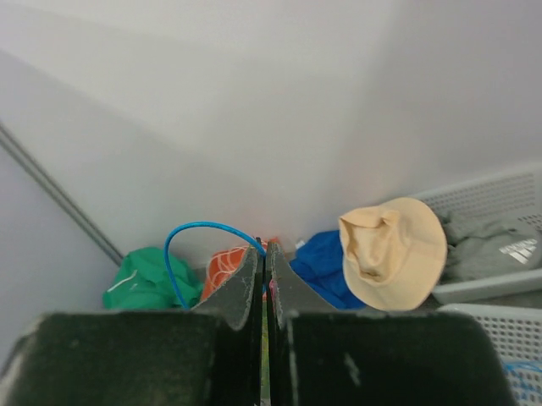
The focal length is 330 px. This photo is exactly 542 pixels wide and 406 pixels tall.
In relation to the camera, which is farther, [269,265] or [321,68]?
[321,68]

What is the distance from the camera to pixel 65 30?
2.112 ft

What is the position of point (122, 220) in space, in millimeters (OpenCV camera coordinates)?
(-430, 48, 965)

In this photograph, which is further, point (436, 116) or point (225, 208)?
point (225, 208)

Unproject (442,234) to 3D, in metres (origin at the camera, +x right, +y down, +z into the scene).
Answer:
(0.316, 0.056, 0.600)

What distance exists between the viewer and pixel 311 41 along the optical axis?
600 mm

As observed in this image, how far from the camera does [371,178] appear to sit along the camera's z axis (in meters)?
0.767

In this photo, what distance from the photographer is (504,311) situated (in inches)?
19.51

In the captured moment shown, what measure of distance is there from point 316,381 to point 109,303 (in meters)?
1.029

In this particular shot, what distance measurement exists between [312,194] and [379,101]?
10.61 inches

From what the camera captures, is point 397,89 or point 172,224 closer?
point 397,89

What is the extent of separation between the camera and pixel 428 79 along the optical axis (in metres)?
0.614

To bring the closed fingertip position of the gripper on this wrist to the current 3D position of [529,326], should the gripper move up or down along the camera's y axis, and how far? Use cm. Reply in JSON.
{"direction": "down", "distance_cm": 16.1}

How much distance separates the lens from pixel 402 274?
58.4 centimetres

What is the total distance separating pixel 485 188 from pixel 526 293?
23.4 centimetres

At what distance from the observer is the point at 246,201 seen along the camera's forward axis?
0.859m

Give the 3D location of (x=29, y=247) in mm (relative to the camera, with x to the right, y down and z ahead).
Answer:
(-608, 111, 829)

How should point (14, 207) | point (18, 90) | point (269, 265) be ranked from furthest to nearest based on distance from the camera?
1. point (14, 207)
2. point (18, 90)
3. point (269, 265)

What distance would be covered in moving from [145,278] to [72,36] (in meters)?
0.571

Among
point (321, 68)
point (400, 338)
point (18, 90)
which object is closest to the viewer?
point (400, 338)

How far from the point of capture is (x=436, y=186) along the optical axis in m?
0.759

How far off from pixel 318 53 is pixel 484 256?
0.478 meters

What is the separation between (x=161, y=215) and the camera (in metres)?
0.931

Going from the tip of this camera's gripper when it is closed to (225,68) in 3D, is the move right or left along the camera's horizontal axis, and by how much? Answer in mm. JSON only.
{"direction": "left", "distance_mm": 84}

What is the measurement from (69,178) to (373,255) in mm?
802

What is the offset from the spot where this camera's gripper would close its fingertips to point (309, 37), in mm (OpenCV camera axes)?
(75, -322, 448)

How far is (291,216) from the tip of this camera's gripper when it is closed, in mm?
725
